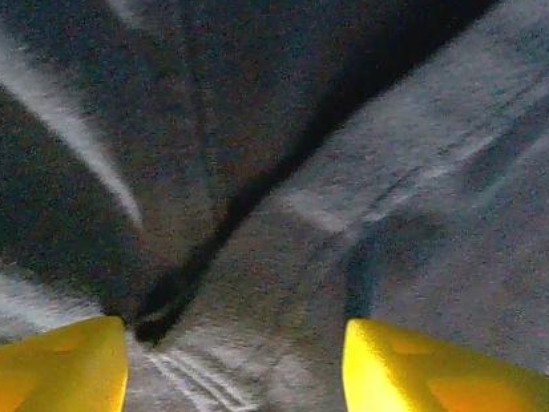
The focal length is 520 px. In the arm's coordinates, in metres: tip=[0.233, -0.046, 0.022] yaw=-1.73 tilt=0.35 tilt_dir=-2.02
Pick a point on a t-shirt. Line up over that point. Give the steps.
T-shirt: at (241, 76)
Where the gripper would land: (226, 326)
Offset right in the picture ≈ 0.004 m
Offset up in the picture ≈ 0.048 m
Picture right, in the arm's axes = (cos(yaw), sin(yaw)) = (cos(-1.73), sin(-1.73)) = (-0.159, -0.987)
Picture up, in the arm's axes = (-sin(yaw), cos(yaw)) = (0.987, -0.159)
Move = offset right × picture right + offset up × picture up = 0.004 × (-0.159, -0.987) + 0.048 × (0.987, -0.159) = (0.047, -0.012) m
New position = tip + move = (0.233, -0.046) + (0.047, -0.012) = (0.280, -0.058) m
Distance to move = √(0.047² + (-0.012)²) = 0.049 m
Lined up before the move (within 0.02 m)? 0.049 ≥ 0.02, so no
